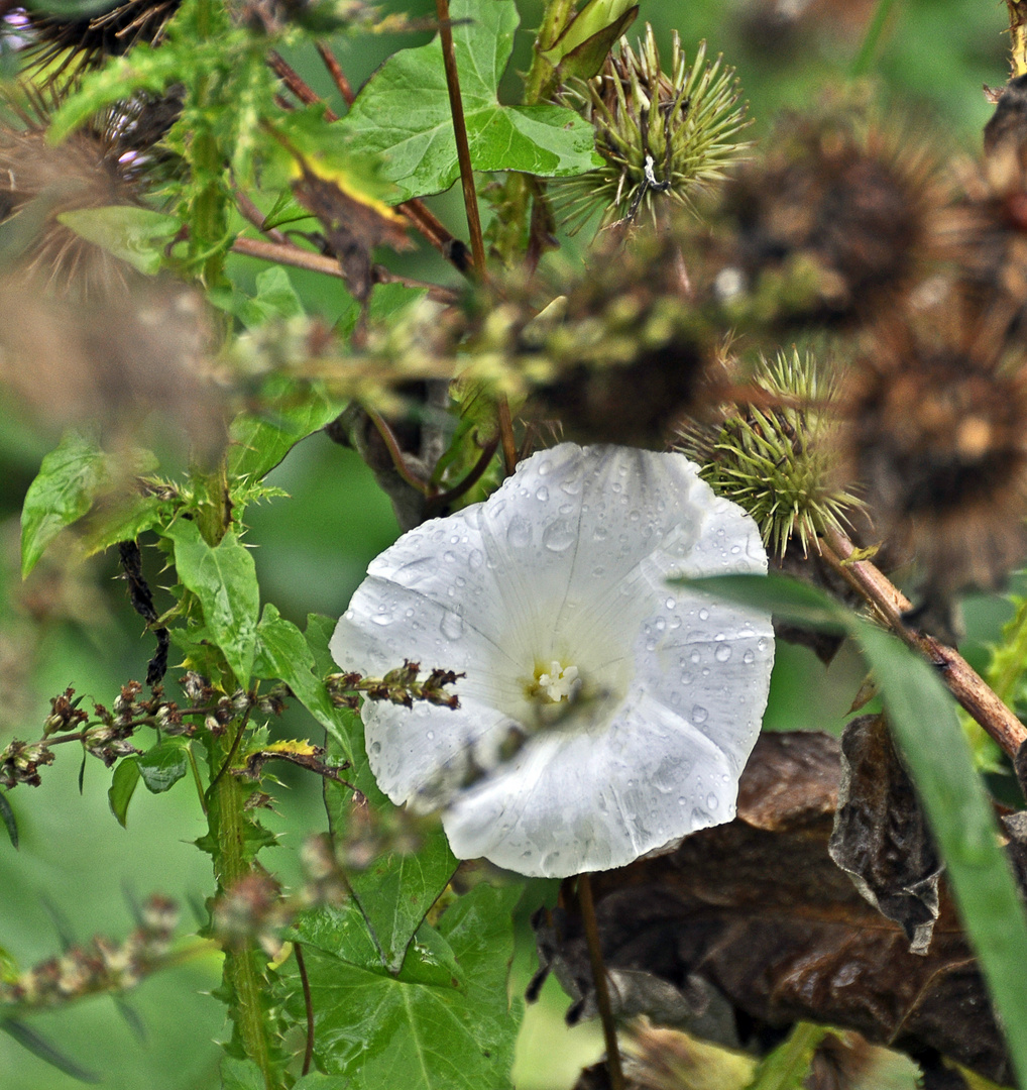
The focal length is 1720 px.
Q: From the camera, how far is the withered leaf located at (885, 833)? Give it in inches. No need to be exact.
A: About 9 inches.
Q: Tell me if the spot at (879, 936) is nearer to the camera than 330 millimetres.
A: Yep.
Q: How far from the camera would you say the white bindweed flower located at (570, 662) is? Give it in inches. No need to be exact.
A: About 9 inches.
